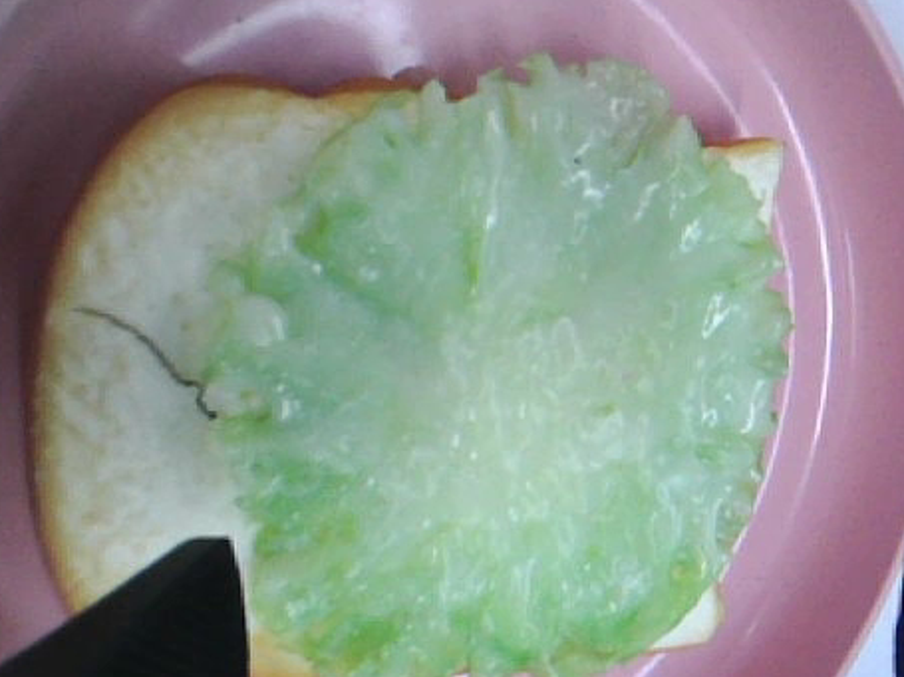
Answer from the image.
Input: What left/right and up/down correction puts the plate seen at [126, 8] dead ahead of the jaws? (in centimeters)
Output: left 6.2, then up 6.7
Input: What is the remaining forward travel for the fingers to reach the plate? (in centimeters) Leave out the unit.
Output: 4.6
